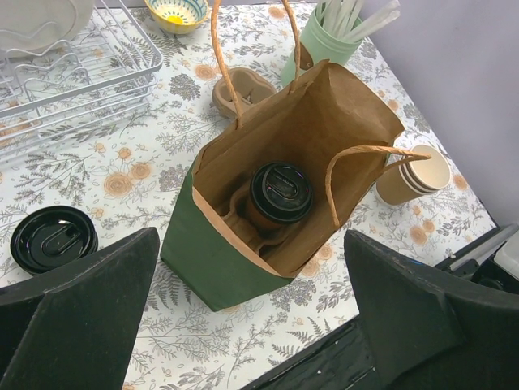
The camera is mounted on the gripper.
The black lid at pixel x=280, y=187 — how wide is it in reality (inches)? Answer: about 3.2 in
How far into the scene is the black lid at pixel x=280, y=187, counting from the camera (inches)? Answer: about 16.3 in
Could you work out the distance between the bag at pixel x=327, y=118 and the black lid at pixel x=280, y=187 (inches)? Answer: about 4.1 in
